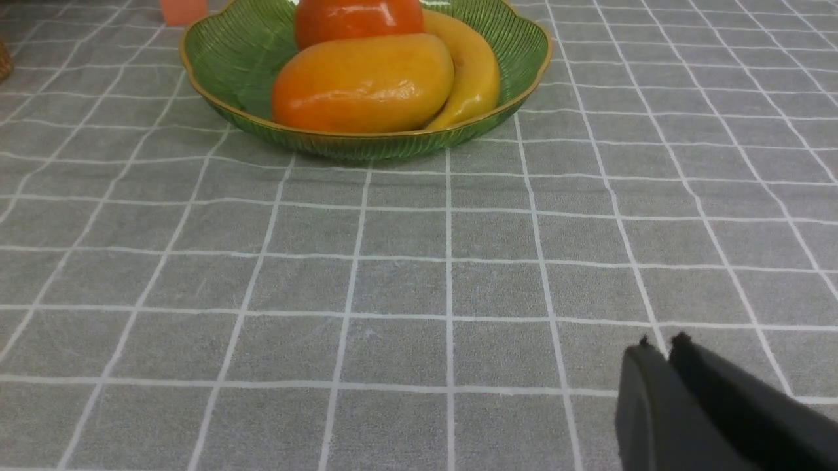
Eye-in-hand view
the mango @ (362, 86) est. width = 5.8 cm
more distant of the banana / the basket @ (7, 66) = The basket
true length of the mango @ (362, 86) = 10.8 cm
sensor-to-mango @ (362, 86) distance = 33.0 cm
